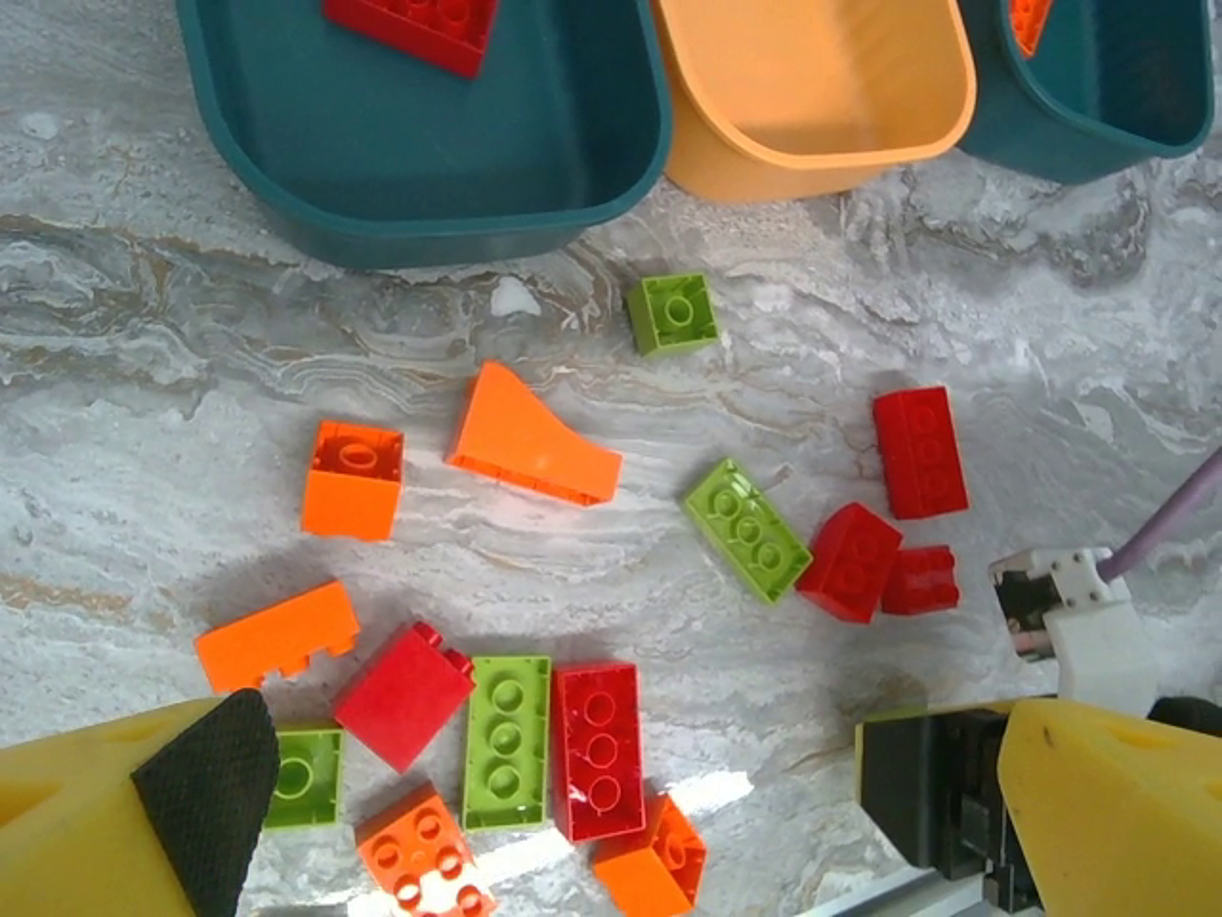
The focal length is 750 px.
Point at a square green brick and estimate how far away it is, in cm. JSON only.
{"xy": [669, 306], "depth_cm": 33.2}
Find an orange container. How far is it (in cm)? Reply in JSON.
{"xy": [804, 96], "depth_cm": 39.3}
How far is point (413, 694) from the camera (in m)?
0.258
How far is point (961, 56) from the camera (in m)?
0.354
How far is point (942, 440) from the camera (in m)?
0.374
